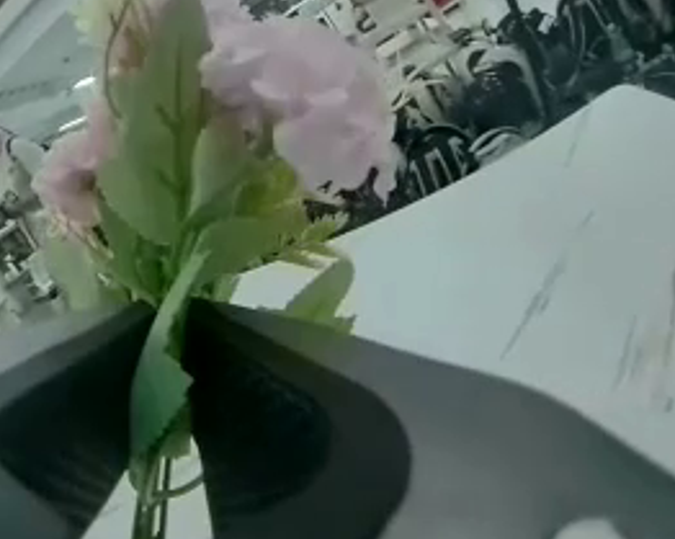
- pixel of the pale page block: No pale page block visible.
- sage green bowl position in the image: Can't see any sage green bowl.
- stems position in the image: (x=148, y=426)
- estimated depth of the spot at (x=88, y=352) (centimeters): 8.3
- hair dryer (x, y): Not in view.
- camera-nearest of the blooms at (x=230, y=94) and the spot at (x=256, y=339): blooms at (x=230, y=94)
